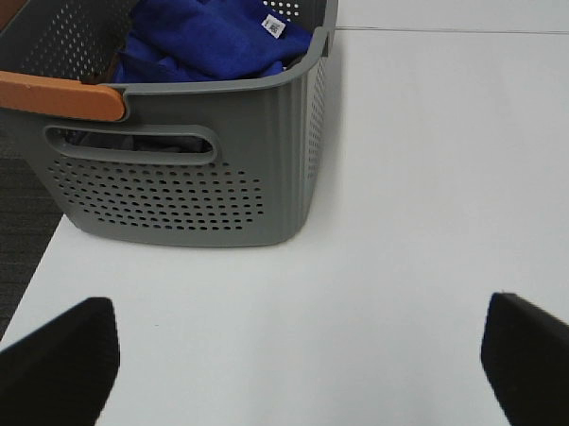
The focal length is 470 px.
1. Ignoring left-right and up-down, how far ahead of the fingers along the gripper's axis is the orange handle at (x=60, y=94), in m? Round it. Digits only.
0.19
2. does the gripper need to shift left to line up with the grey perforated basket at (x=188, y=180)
Yes.
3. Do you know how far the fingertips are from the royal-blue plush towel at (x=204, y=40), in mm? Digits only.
426
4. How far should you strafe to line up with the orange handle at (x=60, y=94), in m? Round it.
0.14 to the left
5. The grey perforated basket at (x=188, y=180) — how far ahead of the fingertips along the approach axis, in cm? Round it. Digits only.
24
